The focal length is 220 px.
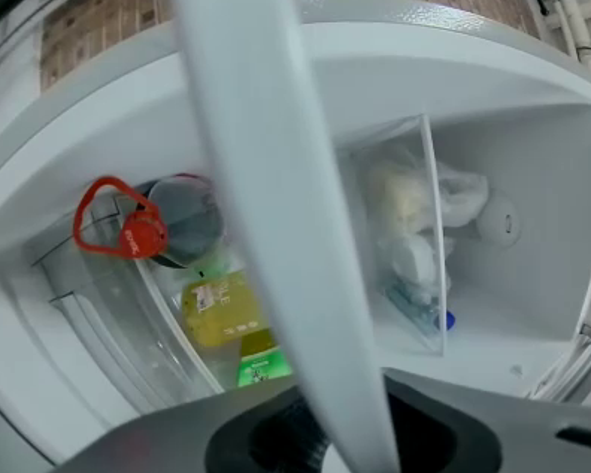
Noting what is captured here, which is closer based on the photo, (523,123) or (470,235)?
(523,123)

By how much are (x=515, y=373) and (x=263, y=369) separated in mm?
428

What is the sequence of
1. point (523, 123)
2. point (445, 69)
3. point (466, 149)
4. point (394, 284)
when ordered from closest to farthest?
point (445, 69) < point (523, 123) < point (466, 149) < point (394, 284)

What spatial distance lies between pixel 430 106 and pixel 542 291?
1.306 feet

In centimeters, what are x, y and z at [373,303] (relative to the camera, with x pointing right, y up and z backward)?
(20.4, -17.9, -55.4)

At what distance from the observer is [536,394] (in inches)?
6.54

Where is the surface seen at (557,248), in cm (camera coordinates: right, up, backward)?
(43.0, -0.6, -22.0)

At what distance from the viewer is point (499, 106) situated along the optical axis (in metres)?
0.199

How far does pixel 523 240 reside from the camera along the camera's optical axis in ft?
0.951

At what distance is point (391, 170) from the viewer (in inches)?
16.38

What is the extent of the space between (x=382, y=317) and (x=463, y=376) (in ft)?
0.786

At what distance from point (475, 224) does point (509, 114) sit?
0.253 m

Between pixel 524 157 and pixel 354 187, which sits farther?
pixel 354 187

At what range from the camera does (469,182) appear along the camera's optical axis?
13.34 inches

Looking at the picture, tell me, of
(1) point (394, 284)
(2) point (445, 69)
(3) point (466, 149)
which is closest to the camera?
(2) point (445, 69)

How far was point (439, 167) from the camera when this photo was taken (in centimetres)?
38.1

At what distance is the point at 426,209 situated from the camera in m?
0.378

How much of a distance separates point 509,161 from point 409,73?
34.1 cm

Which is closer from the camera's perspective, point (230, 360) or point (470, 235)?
point (230, 360)

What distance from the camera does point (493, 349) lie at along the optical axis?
278 millimetres

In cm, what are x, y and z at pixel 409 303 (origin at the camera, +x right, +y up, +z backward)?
(24.8, -14.8, -43.7)

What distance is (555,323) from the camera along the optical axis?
0.221 m

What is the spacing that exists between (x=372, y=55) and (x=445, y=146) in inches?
18.14
